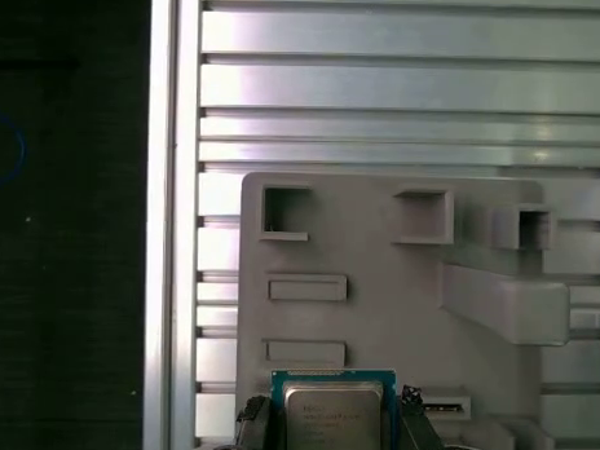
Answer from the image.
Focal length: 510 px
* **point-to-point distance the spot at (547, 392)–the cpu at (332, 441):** 28.9 centimeters
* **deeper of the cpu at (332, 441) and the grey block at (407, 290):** the grey block
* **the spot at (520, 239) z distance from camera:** 36.3 centimeters
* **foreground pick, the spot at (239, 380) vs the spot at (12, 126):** the spot at (239, 380)
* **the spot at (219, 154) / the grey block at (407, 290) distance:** 16.9 centimeters
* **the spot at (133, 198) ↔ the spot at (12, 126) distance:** 34.8 centimeters
